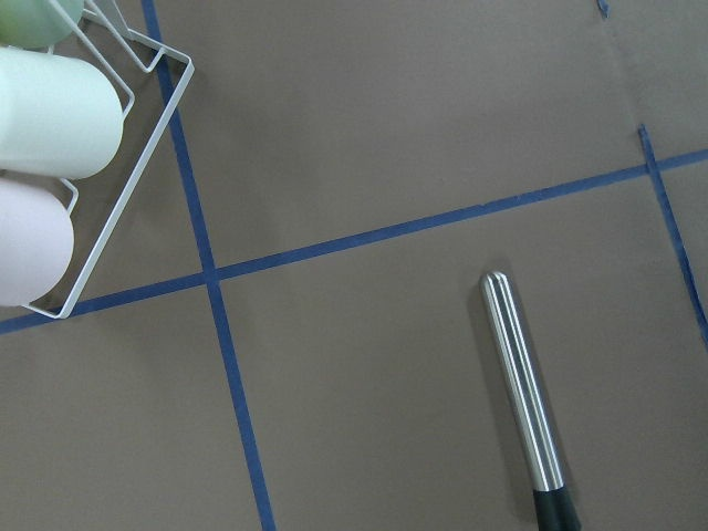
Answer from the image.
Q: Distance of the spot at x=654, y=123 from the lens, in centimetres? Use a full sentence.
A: The spot at x=654, y=123 is at a depth of 47.5 cm.
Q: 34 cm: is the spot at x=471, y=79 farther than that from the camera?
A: yes
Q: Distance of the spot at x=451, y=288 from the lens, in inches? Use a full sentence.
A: Seen from the camera, the spot at x=451, y=288 lies at a depth of 17.0 in.
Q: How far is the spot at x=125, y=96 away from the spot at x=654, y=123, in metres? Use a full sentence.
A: The distance of the spot at x=125, y=96 from the spot at x=654, y=123 is about 0.467 m.
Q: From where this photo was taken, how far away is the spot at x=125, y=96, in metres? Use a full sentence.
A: The camera is separated from the spot at x=125, y=96 by 0.417 m.
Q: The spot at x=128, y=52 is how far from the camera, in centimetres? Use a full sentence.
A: The spot at x=128, y=52 appears at a camera distance of 38.8 cm.
